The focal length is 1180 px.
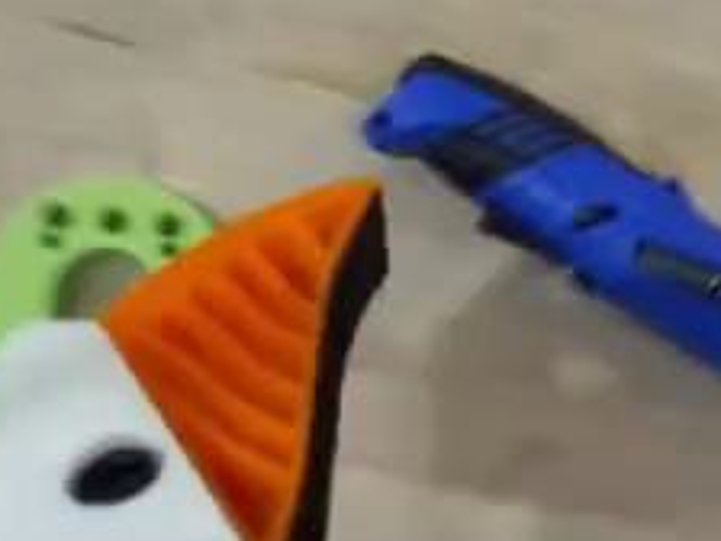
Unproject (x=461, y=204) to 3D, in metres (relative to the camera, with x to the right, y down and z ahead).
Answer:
(0.039, -0.025, 0.459)

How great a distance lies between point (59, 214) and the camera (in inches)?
17.99

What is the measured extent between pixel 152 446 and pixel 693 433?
34.6 centimetres

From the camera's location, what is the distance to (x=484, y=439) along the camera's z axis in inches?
17.86

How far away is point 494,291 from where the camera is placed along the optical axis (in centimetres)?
45.6

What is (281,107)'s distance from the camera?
466 mm

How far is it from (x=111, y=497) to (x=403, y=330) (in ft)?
1.059

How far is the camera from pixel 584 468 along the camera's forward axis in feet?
1.476

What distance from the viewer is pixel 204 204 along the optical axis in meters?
0.464

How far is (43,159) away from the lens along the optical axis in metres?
0.472

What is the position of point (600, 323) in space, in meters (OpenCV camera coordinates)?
(0.092, 0.021, 0.452)

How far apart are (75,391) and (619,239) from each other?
0.294 meters

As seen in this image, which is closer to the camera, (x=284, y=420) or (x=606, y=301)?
(x=284, y=420)

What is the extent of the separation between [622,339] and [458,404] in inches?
2.63

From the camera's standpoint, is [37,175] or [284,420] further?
[37,175]

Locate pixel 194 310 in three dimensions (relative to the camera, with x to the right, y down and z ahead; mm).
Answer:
(-21, 5, 170)

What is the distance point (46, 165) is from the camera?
0.471 meters

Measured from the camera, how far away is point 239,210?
46.5 cm

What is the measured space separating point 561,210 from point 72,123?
7.33 inches
